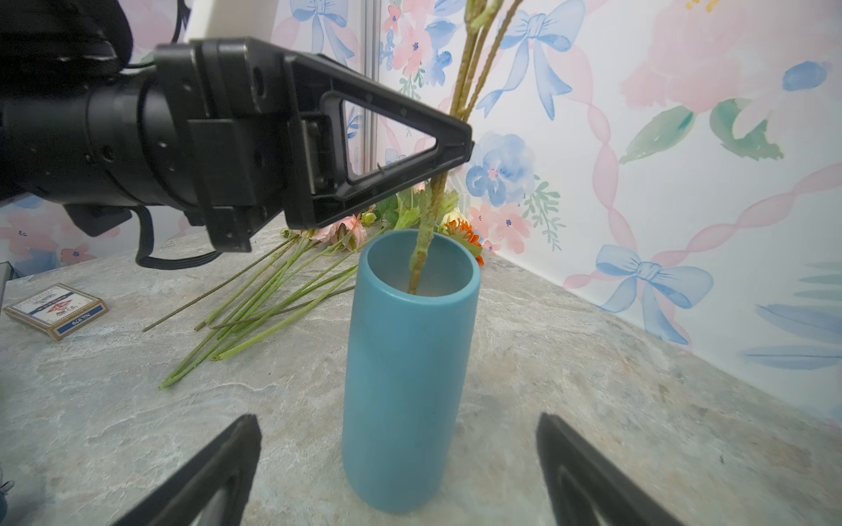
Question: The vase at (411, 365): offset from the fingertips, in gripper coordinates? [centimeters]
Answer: right by 0.9 centimetres, down by 3.4 centimetres, forward by 6.0 centimetres

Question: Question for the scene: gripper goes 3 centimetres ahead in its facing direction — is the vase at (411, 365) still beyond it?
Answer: yes

